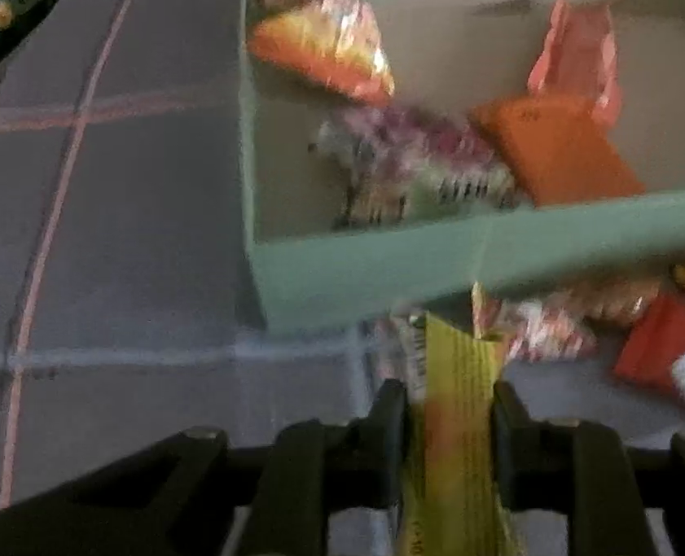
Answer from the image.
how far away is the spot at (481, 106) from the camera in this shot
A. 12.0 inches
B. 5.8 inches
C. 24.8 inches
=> A. 12.0 inches
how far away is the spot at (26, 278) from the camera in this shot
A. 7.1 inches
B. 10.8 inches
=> B. 10.8 inches
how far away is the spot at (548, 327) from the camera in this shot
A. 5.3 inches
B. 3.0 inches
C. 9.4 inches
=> C. 9.4 inches
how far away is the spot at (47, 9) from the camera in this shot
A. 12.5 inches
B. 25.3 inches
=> B. 25.3 inches
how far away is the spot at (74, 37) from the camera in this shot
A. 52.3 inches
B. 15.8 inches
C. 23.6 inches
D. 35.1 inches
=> B. 15.8 inches
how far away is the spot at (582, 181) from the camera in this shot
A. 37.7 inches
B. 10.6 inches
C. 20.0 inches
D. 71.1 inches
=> B. 10.6 inches
